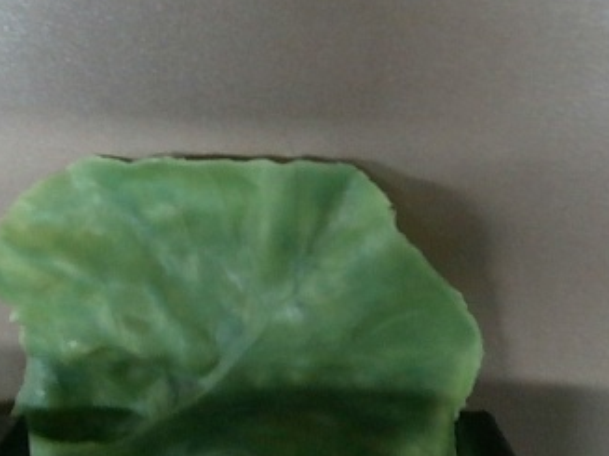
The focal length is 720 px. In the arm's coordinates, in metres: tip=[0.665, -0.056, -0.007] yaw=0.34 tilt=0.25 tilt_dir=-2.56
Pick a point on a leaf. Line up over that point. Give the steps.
Leaf: at (231, 393)
Where the gripper would land: (243, 423)
Error right in the image ≈ 0.000 m
Error up in the image ≈ 0.011 m
Image right, in the arm's axes = (cos(yaw), sin(yaw)) = (cos(0.34), sin(0.34)) = (0.943, 0.333)
Image up, in the arm's axes = (-sin(yaw), cos(yaw)) = (-0.333, 0.943)
Move = error right × image right + error up × image up = 0.000 × (0.943, 0.333) + 0.011 × (-0.333, 0.943) = (-0.004, 0.010) m
New position = tip + move = (0.665, -0.056) + (-0.004, 0.010) = (0.661, -0.046) m
Distance to move = √((-0.004)² + 0.010²) = 0.011 m
Lined up to begin with (within 0.02 m)? 0.011 < 0.02, so yes
